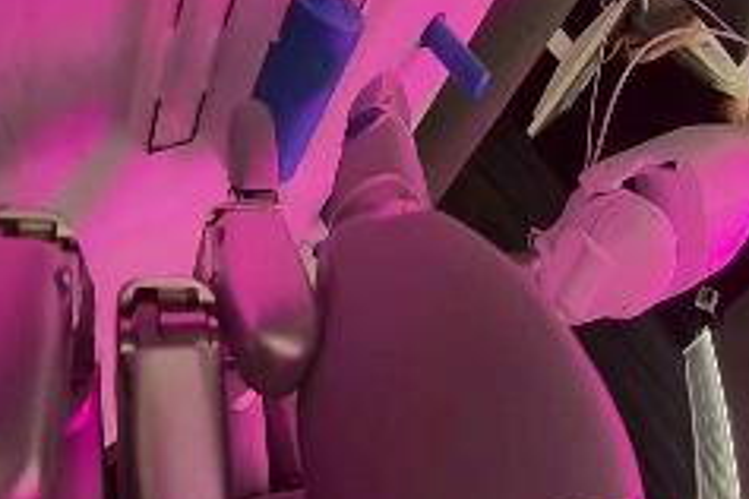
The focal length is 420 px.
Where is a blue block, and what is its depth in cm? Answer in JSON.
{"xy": [304, 74], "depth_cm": 13.5}
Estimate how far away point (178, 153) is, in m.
0.156
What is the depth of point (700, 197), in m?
0.284
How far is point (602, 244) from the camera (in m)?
0.292
